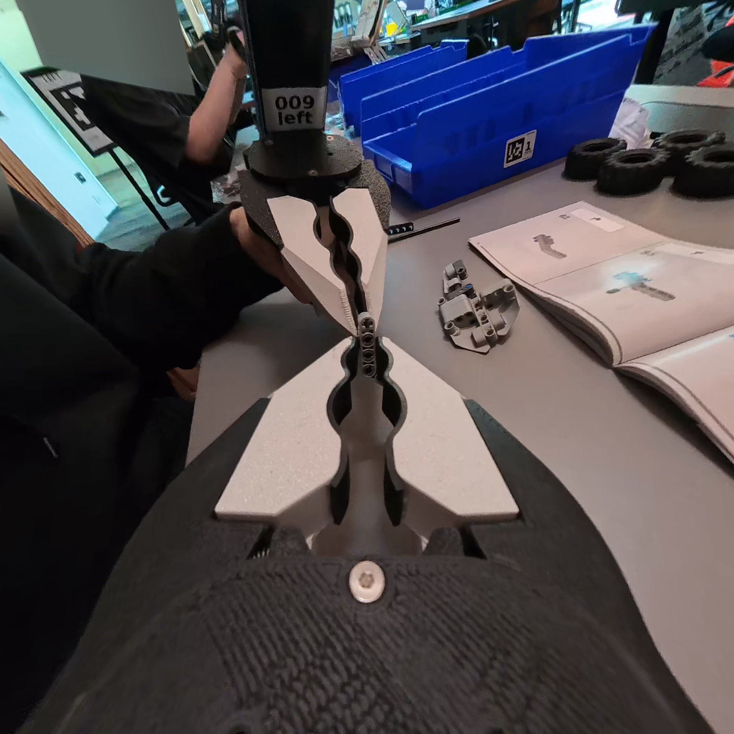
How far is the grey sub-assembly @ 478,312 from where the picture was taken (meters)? 0.237 m, roughly.
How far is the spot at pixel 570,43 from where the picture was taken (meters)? 0.414 m, roughly.
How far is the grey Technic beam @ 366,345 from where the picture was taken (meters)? 0.141 m, roughly.
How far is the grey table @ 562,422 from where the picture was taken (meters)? 0.176 m, roughly.
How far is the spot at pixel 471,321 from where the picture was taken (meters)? 0.240 m, roughly.
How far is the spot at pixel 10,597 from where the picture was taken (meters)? 0.143 m, roughly.
